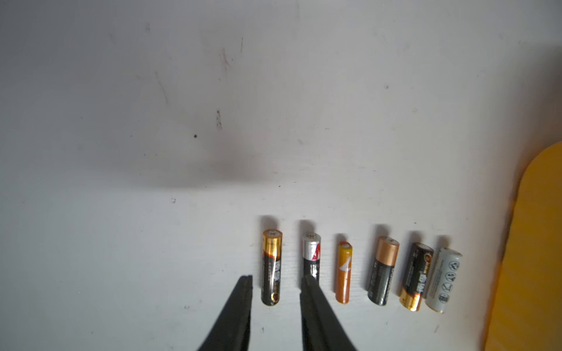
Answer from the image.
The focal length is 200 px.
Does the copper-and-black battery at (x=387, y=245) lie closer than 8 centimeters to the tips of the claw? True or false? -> False
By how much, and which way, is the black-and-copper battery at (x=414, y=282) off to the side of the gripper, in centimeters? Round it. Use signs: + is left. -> -11
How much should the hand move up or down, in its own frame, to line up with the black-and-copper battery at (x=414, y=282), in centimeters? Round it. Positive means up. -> -5
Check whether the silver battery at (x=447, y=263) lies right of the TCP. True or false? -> True
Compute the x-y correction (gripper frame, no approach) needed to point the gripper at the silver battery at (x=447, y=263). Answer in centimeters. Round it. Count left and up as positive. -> -14, -4
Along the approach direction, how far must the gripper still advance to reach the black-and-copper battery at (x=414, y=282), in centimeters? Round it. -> 4
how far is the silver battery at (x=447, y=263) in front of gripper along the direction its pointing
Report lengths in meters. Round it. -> 0.05
